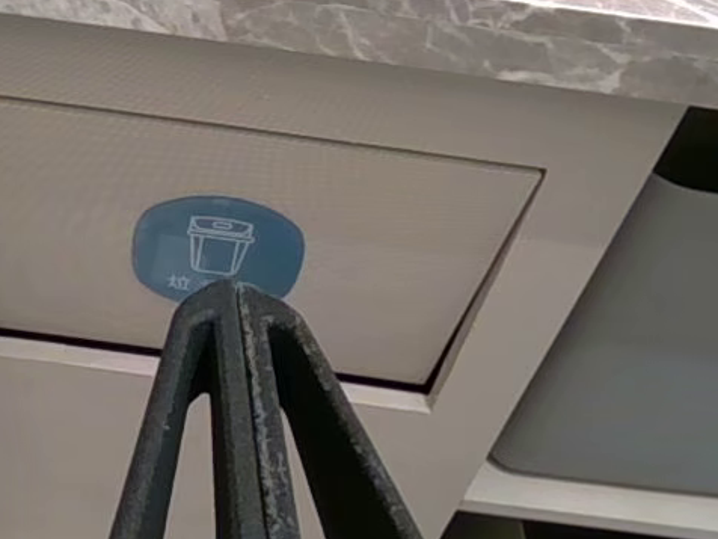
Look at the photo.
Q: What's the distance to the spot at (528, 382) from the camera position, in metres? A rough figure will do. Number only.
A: 0.67
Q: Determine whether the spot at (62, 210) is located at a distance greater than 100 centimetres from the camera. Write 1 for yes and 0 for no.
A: 0
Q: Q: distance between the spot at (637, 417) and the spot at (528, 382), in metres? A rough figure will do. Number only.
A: 0.13
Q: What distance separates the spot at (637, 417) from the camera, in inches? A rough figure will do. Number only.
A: 30
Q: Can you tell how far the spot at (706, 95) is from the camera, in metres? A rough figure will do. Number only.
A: 0.48
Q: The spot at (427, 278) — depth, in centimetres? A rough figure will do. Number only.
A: 61
